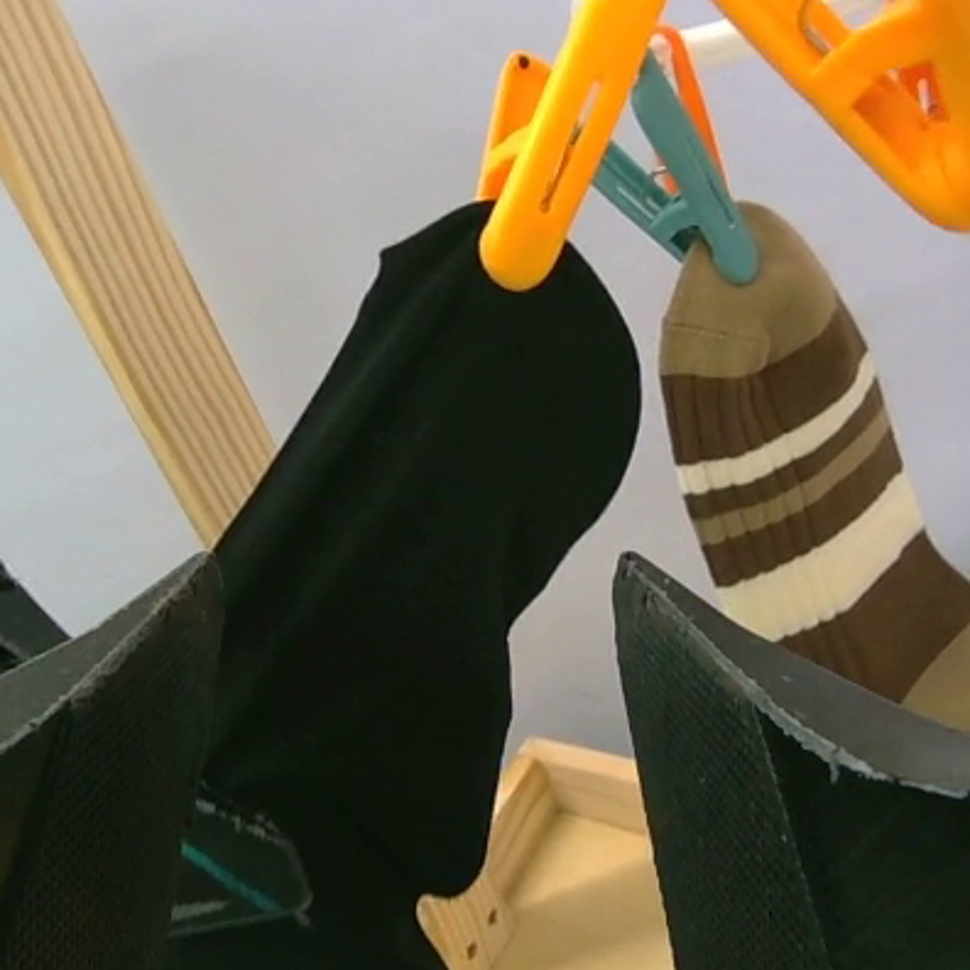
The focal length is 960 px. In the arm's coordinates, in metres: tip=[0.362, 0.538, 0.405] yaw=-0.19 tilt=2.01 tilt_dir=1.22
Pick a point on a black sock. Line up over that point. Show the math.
Black sock: at (461, 442)
Going straight down, the gripper lands at: (488, 758)
Gap right in the image ≈ 0.012 m, after correcting for the viewing angle (in raw pixels, the point is left of the landing spot)
Gap up in the image ≈ 0.025 m
Image right, in the arm's axes = (cos(yaw), sin(yaw)) = (cos(-0.19), sin(-0.19)) = (0.982, -0.189)
Image up, in the arm's axes = (-sin(yaw), cos(yaw)) = (0.189, 0.982)
Move = gap right × image right + gap up × image up = 0.012 × (0.982, -0.189) + 0.025 × (0.189, 0.982) = (0.017, 0.022) m
Goal = tip + move = (0.362, 0.538) + (0.017, 0.022) = (0.379, 0.560) m
Length of the move = √(0.017² + 0.022²) = 0.028 m
Lined up before the move (within 0.02 m)? 0.028 ≥ 0.02, so no
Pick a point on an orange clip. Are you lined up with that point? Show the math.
Orange clip: at (542, 165)
Going straight down, the gripper lands at: (488, 758)
Gap right in the image ≈ 0.038 m
Gap up in the image ≈ 0.033 m
Image right, in the arm's axes = (cos(yaw), sin(yaw)) = (cos(-0.19), sin(-0.19)) = (0.982, -0.189)
Image up, in the arm's axes = (-sin(yaw), cos(yaw)) = (0.189, 0.982)
Move = gap right × image right + gap up × image up = 0.038 × (0.982, -0.189) + 0.033 × (0.189, 0.982) = (0.044, 0.025) m
Goal = tip + move = (0.362, 0.538) + (0.044, 0.025) = (0.406, 0.563) m
Length of the move = √(0.044² + 0.025²) = 0.051 m
Lined up (within 0.02 m)? 0.051 ≥ 0.02, so no
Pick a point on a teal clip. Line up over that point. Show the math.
Teal clip: at (701, 209)
Going straight down, the gripper lands at: (488, 758)
Gap right in the image ≈ 0.077 m
Gap up in the image ≈ 0.107 m
Image right, in the arm's axes = (cos(yaw), sin(yaw)) = (cos(-0.19), sin(-0.19)) = (0.982, -0.189)
Image up, in the arm's axes = (-sin(yaw), cos(yaw)) = (0.189, 0.982)
Move = gap right × image right + gap up × image up = 0.077 × (0.982, -0.189) + 0.107 × (0.189, 0.982) = (0.096, 0.091) m
Goal = tip + move = (0.362, 0.538) + (0.096, 0.091) = (0.458, 0.629) m
Length of the move = √(0.096² + 0.091²) = 0.132 m
Lined up before the move (within 0.02 m)? 0.132 ≥ 0.02, so no
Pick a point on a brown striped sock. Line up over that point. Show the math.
Brown striped sock: at (765, 405)
Going straight down, the gripper lands at: (488, 758)
Gap right in the image ≈ 0.080 m
Gap up in the image ≈ 0.101 m
Image right, in the arm's axes = (cos(yaw), sin(yaw)) = (cos(-0.19), sin(-0.19)) = (0.982, -0.189)
Image up, in the arm's axes = (-sin(yaw), cos(yaw)) = (0.189, 0.982)
Move = gap right × image right + gap up × image up = 0.080 × (0.982, -0.189) + 0.101 × (0.189, 0.982) = (0.098, 0.084) m
Goal = tip + move = (0.362, 0.538) + (0.098, 0.084) = (0.460, 0.622) m
Length of the move = √(0.098² + 0.084²) = 0.129 m
Lined up before the move (within 0.02 m)? 0.129 ≥ 0.02, so no
